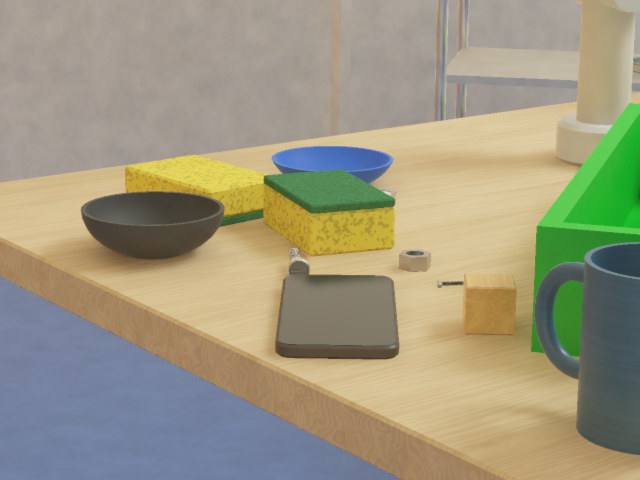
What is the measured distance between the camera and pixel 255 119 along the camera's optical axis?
4311 millimetres

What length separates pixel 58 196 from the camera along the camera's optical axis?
1.373 metres

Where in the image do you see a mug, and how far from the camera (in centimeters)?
(600, 343), 86.9 centimeters

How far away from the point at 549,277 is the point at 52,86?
11.741 feet

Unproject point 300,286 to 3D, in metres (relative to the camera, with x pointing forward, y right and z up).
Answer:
(1.114, -0.012, -0.029)

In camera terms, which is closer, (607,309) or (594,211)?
(607,309)

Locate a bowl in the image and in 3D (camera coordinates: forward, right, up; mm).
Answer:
(152, 213), at (1258, -119, 19)

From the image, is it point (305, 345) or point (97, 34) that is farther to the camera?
point (97, 34)

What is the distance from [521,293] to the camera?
1.133 m

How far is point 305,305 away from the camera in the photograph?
1.075 metres

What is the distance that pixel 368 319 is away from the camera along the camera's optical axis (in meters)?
1.050

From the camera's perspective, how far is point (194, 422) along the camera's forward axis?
312.1 centimetres

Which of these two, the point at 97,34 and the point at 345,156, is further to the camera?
the point at 97,34

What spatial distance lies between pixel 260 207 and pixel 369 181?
12.0 cm

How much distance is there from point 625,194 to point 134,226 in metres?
0.366

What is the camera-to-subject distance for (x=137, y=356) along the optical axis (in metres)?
3.464

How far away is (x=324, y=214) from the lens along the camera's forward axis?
1.207m

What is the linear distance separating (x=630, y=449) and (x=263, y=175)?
515 millimetres

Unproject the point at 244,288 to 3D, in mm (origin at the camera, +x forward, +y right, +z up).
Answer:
(1138, -48, -31)
